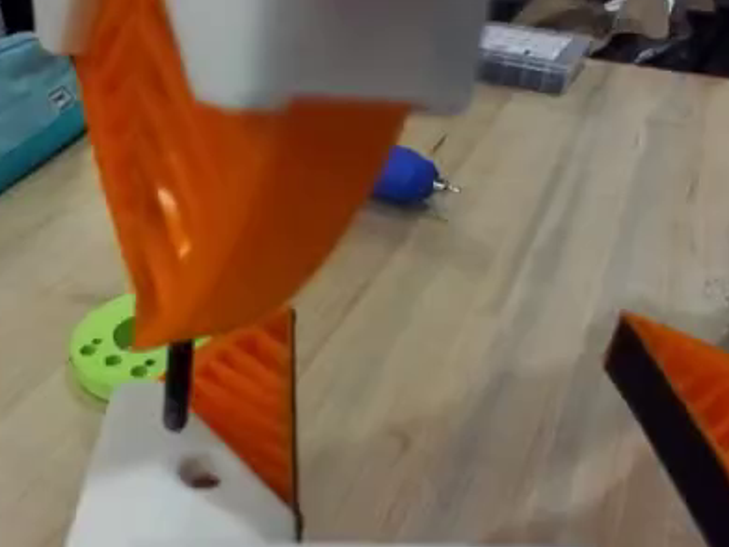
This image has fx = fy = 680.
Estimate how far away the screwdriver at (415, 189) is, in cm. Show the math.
Physical size ≈ 3.8 cm
Edges: (408, 205), (428, 161)
Size in the image = sqrt((428 - 408)^2 + (205 - 161)^2) = 48 px
Depth = focal length * physical size / size in the image = 680 * 3.8 / 48 = 53.8 cm
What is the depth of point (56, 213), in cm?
57.1
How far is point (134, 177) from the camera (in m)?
0.12
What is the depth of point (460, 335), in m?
0.45
